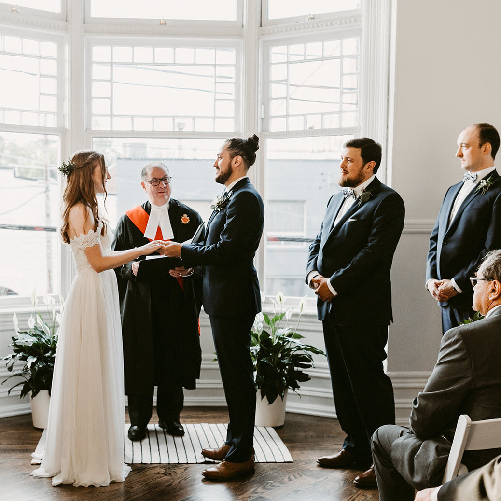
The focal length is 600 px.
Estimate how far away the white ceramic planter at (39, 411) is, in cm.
401.2
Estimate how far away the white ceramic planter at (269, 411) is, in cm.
409.4
